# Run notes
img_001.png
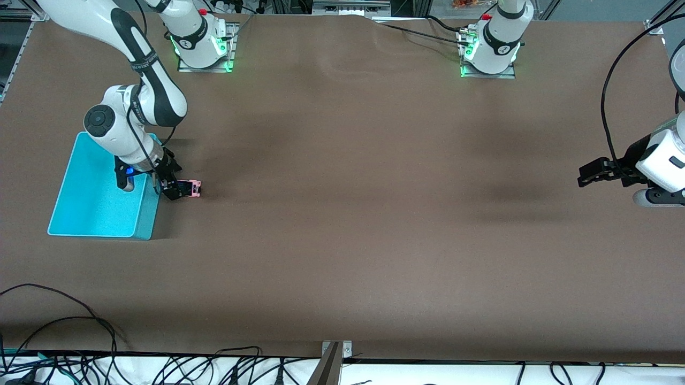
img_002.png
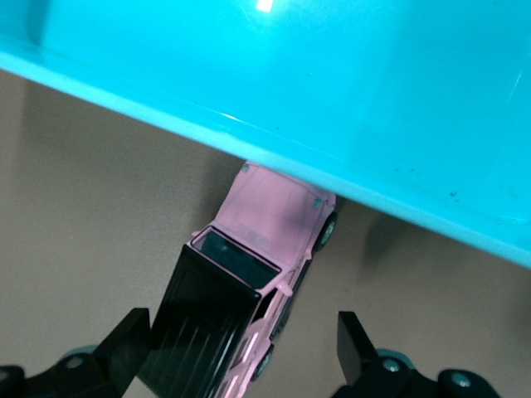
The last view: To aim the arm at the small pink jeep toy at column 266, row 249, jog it 1.0 cm right and 4.0 cm up.
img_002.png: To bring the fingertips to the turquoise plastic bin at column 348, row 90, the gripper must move 5.5 cm right, 11.7 cm up and 2.1 cm forward.
